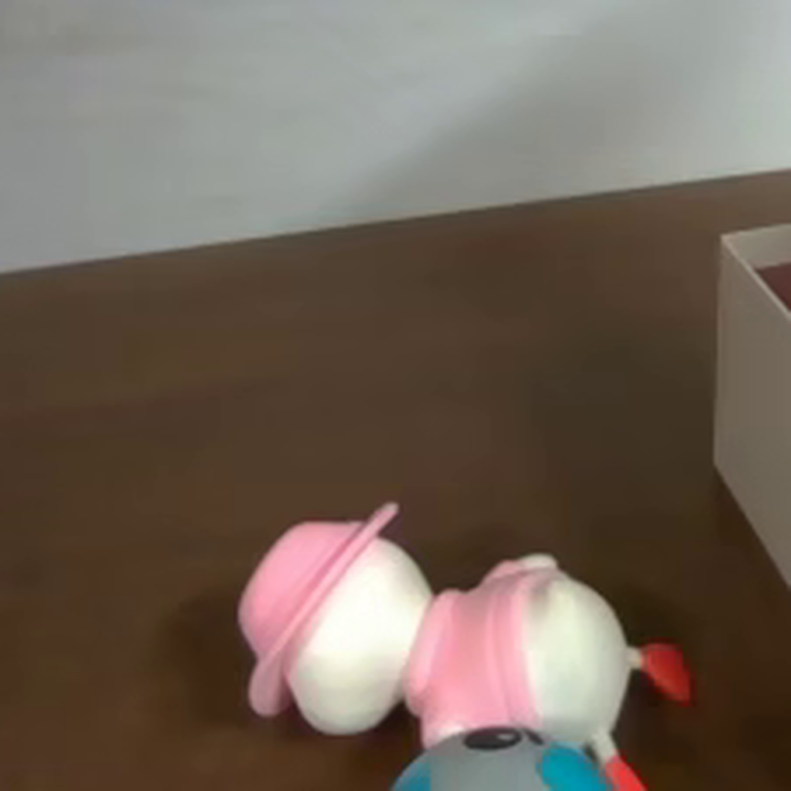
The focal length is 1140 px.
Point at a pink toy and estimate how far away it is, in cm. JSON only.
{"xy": [502, 656], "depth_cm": 28.4}
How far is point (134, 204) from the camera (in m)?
0.605
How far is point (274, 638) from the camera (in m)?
0.297
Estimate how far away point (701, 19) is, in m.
0.614
